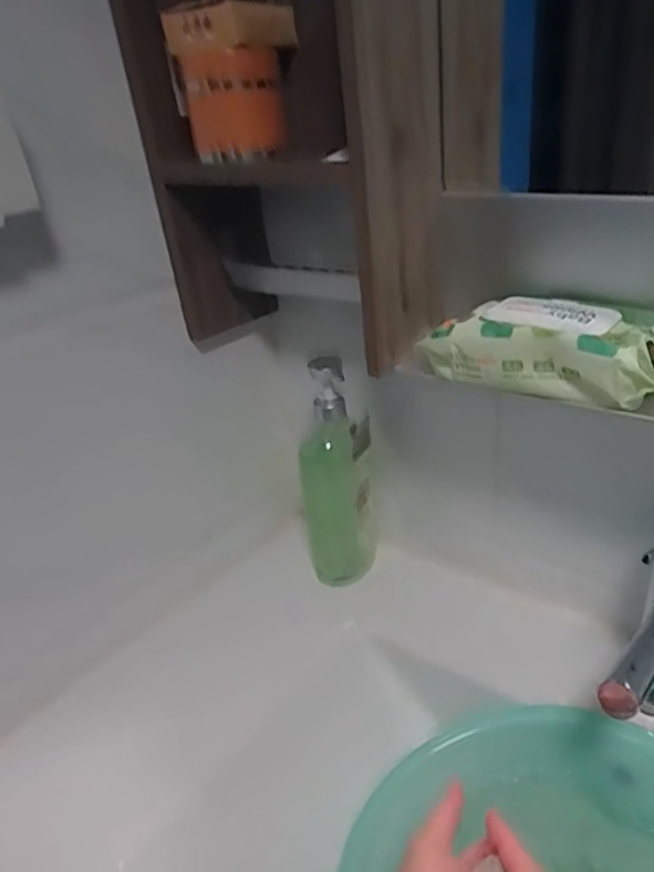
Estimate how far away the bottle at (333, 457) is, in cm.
73.5
